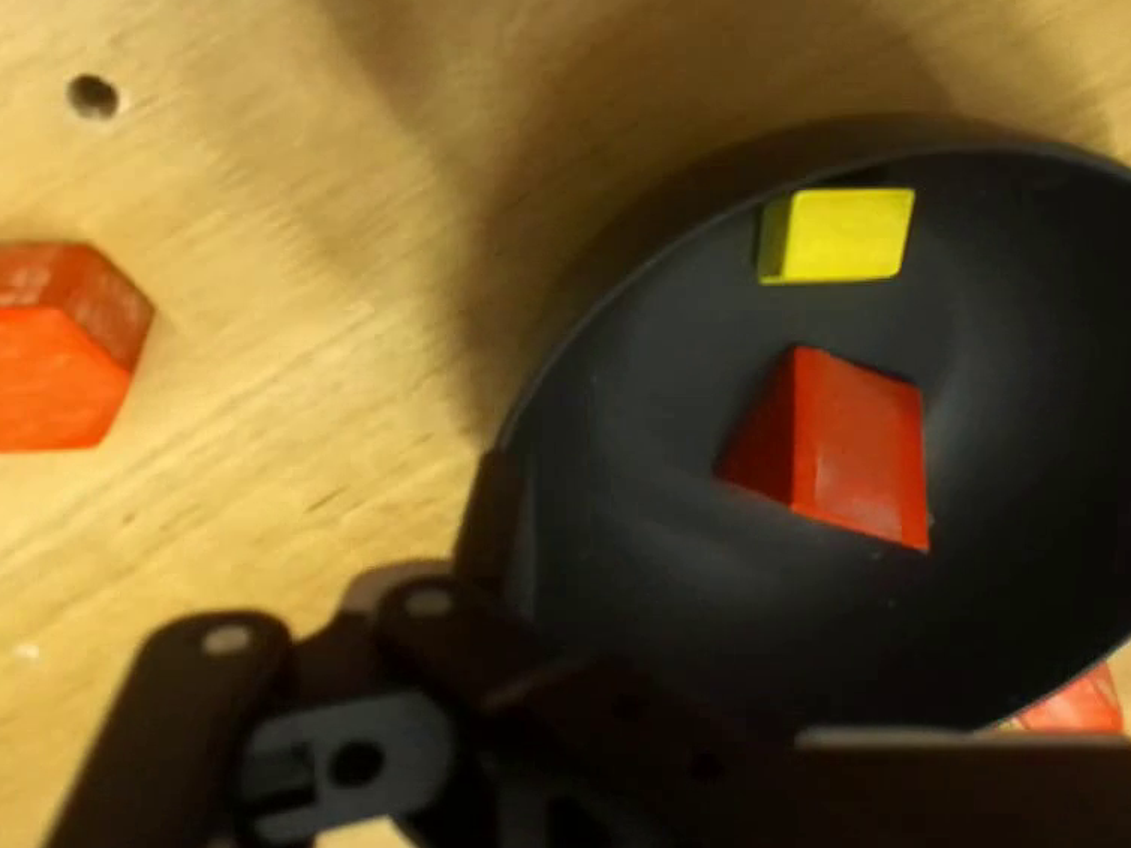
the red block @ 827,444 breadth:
1.8 inches
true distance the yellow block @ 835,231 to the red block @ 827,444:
2.1 inches
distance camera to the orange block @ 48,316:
8.3 inches
